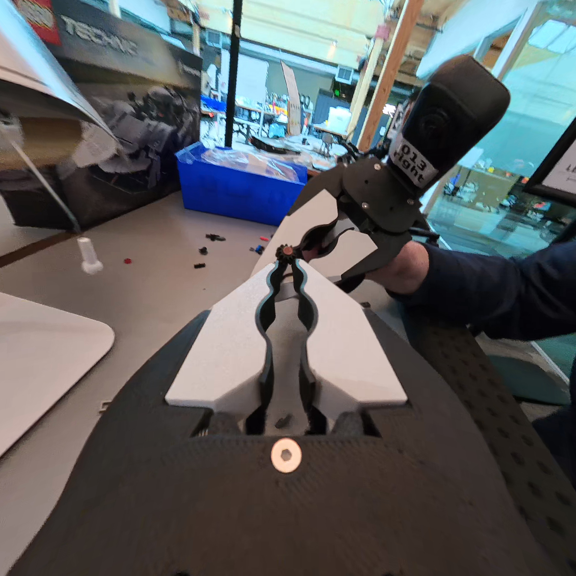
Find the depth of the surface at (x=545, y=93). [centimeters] 294.7 centimetres
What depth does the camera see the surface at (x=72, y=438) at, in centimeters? 16.8 centimetres
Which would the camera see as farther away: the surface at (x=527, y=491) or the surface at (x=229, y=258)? The surface at (x=229, y=258)
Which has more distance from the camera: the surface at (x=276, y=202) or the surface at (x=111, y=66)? The surface at (x=276, y=202)
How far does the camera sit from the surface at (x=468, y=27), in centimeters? 389.6 centimetres
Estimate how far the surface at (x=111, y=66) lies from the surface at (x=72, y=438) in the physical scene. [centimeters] 46.0 centimetres
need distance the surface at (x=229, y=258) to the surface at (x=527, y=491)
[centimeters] 41.1 centimetres
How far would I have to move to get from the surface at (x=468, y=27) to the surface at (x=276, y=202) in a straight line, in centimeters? 602.4 centimetres
